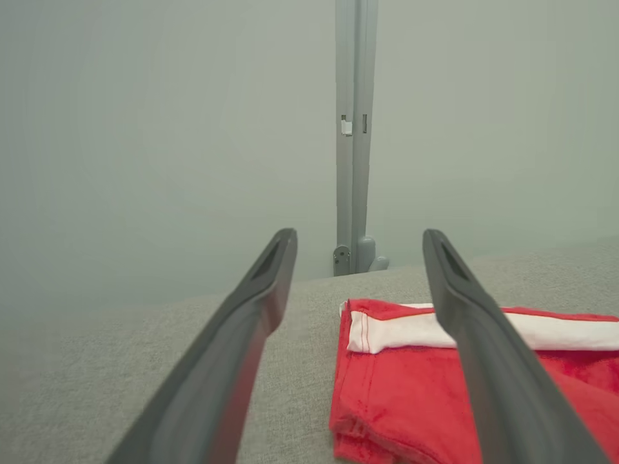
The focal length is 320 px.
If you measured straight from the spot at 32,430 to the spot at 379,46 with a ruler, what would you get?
That's roughly 609 mm.
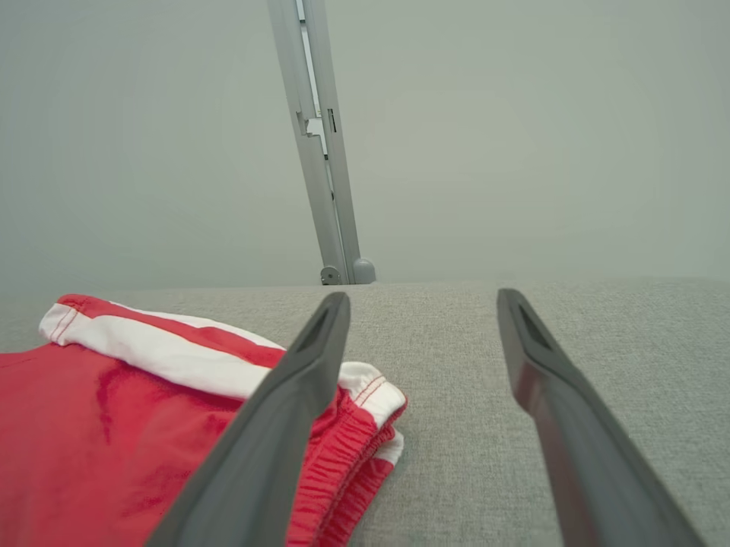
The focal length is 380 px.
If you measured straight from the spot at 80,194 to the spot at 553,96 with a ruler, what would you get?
That's roughly 814 mm.
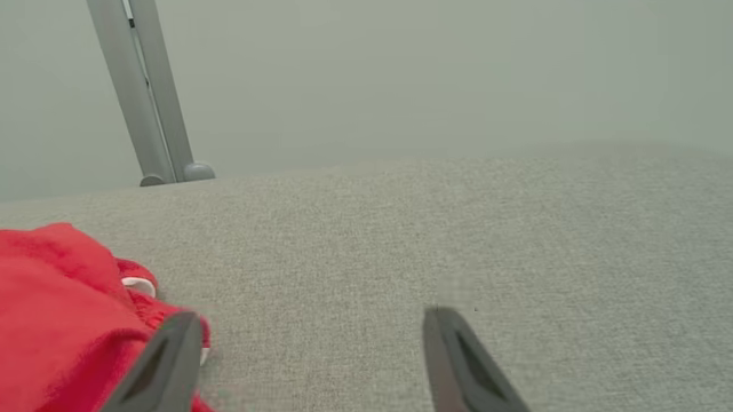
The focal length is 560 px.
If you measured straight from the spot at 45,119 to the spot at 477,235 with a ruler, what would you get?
That's roughly 589 mm.
